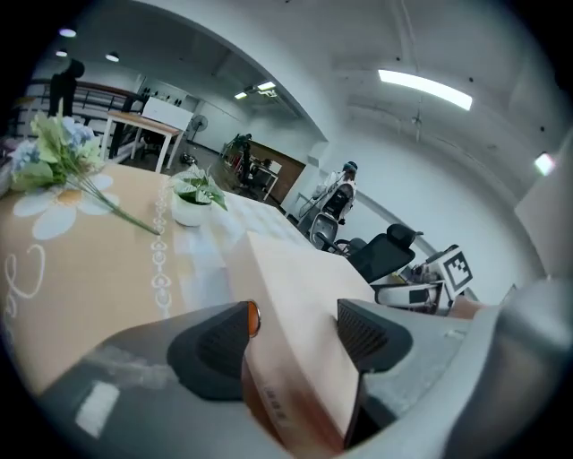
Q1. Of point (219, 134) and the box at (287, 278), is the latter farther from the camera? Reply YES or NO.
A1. NO.

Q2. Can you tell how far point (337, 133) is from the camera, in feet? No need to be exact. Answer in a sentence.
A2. The distance between the lens and point (337, 133) is 9 feet.

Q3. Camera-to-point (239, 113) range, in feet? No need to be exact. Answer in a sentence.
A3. The camera sees point (239, 113) at a depth of 13 feet.

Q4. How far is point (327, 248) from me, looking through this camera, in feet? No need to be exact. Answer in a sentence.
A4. From where the picture was taken, point (327, 248) is about 4 feet away.

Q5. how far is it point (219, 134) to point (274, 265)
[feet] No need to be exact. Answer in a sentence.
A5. A straight line from point (219, 134) to point (274, 265) would be 20 feet long.

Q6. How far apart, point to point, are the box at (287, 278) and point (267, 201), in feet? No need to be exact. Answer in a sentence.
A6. The Euclidean distance from the box at (287, 278) to point (267, 201) measures 12 feet.

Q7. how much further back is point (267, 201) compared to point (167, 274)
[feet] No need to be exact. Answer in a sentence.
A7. The front-to-back separation from point (167, 274) back to point (267, 201) is 11 feet.

